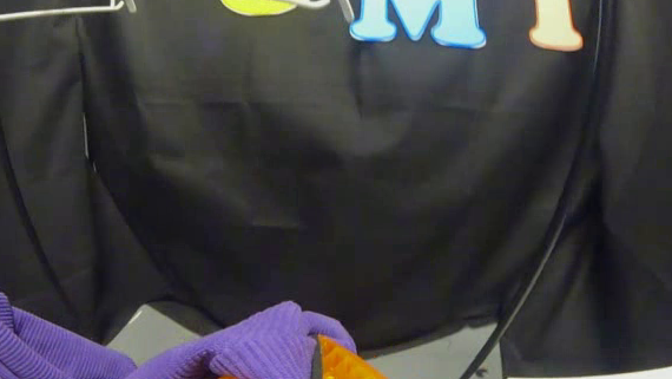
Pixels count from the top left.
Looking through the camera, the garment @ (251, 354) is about 4.5 inches away.
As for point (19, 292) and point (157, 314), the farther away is point (157, 314).
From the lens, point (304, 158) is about 38.2 inches away.
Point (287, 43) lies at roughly 35.9 inches from the camera.
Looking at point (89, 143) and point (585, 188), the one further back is point (89, 143).
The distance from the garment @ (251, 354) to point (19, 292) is 45.5 inches.
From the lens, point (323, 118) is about 37.1 inches away.
